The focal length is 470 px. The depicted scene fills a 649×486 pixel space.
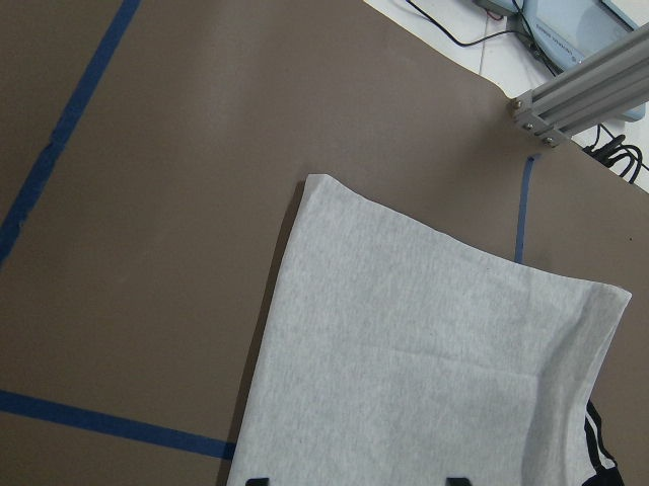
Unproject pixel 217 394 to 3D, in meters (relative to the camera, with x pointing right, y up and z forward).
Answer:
(-0.068, -0.095, 0.300)

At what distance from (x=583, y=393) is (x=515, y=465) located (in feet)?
0.384

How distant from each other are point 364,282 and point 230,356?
11.9cm

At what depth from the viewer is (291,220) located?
35.7cm

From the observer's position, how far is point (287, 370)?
0.321 meters

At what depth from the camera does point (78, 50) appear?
310 mm

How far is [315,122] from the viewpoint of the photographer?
15.27 inches

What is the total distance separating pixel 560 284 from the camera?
481 millimetres

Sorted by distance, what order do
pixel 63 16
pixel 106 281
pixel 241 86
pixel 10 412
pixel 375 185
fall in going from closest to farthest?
pixel 10 412, pixel 106 281, pixel 63 16, pixel 241 86, pixel 375 185

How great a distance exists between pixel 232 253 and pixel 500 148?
0.314 meters

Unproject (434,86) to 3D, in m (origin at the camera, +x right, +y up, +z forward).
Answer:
(0.108, 0.157, 0.465)

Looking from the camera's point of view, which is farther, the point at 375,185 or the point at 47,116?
the point at 375,185

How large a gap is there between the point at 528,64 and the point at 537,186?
331 mm

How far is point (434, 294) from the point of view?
0.403 metres

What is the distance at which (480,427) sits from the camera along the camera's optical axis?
39.4cm

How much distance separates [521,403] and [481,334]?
73mm

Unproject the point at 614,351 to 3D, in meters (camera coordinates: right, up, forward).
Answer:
(0.308, -0.113, 0.502)

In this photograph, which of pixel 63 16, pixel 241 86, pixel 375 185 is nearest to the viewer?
pixel 63 16

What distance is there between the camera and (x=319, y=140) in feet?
1.264

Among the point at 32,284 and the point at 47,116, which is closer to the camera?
the point at 32,284

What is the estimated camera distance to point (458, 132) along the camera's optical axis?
0.466 meters

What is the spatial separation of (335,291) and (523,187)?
261mm

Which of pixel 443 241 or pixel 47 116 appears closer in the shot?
pixel 47 116
